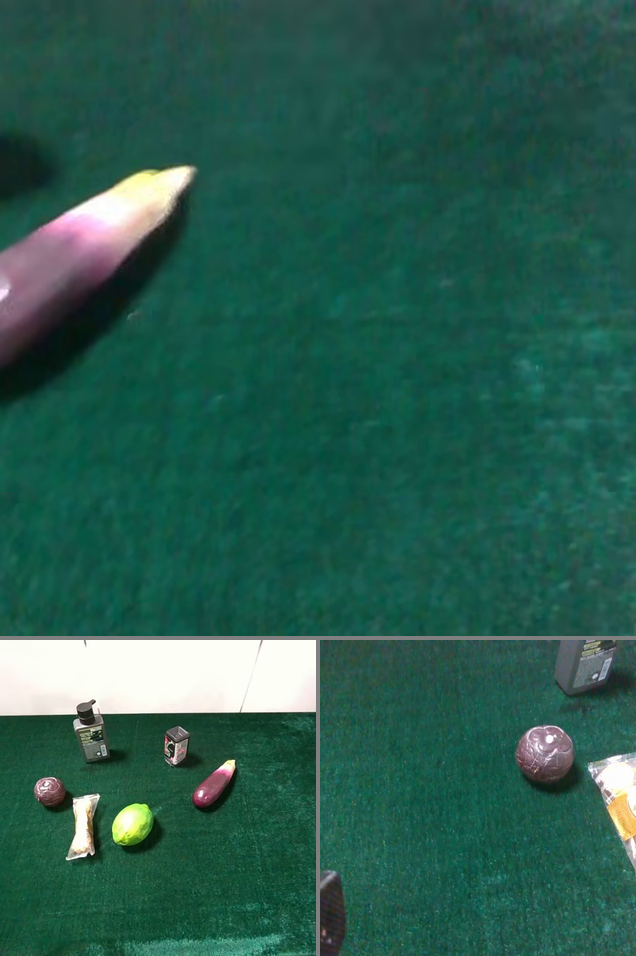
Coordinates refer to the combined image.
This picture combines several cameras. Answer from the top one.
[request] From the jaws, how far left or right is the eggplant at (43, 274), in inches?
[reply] Left 3.9 inches.
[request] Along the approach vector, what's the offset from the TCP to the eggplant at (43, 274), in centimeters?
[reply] About 35.3 centimeters.
